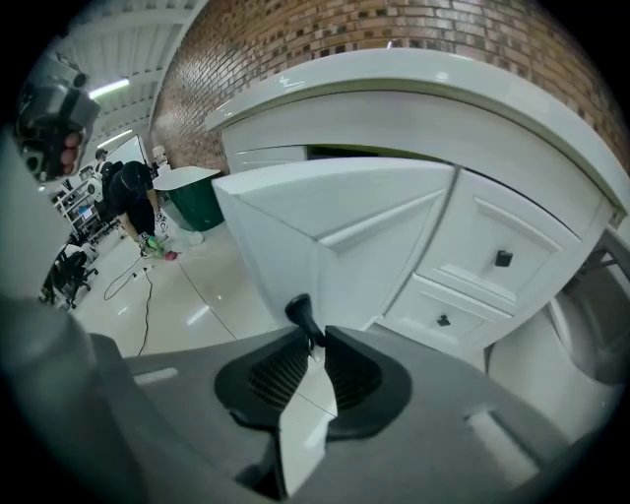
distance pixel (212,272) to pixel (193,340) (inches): 18.2
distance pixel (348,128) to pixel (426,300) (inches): 15.5
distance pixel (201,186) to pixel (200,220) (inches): 13.4
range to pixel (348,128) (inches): 8.0
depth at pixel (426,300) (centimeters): 30.0
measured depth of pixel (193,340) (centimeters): 53.7
